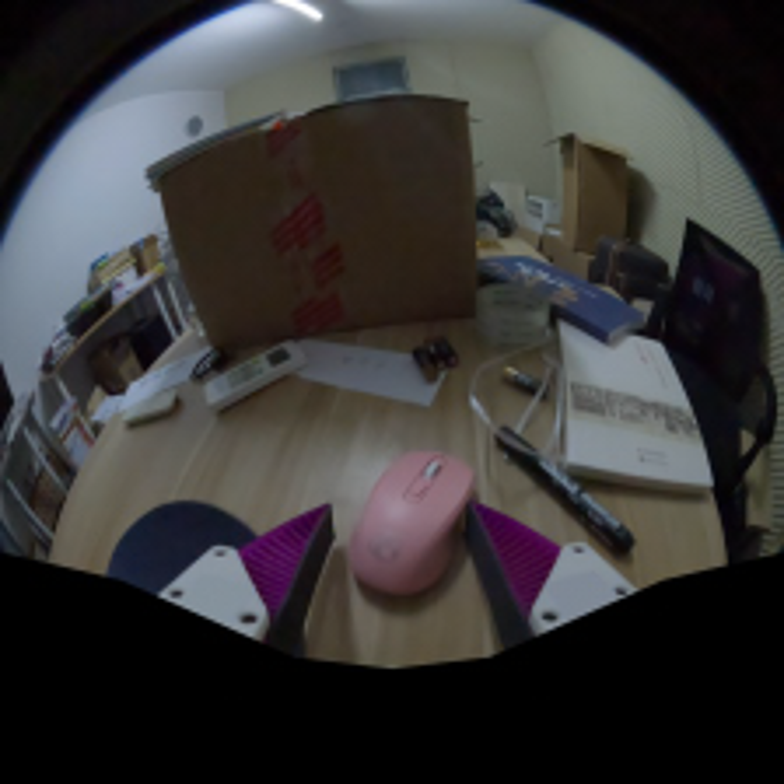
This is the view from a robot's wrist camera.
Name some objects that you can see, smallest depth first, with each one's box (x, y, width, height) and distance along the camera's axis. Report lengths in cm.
1. pink computer mouse: [346, 452, 126, 143], 14.7 cm
2. black marker pen: [497, 427, 137, 126], 14.9 cm
3. white book: [560, 322, 154, 172], 21.8 cm
4. cardboard box: [150, 94, 326, 256], 31.6 cm
5. white remote control: [203, 343, 101, 67], 32.9 cm
6. white paper sheet: [298, 340, 146, 66], 34.1 cm
7. blue book: [480, 256, 164, 87], 37.2 cm
8. white paper sheet: [119, 350, 87, 63], 41.8 cm
9. cardboard box: [553, 133, 77, 119], 113.2 cm
10. cardboard box: [542, 231, 53, 49], 186.7 cm
11. cardboard box: [522, 196, 38, 38], 254.9 cm

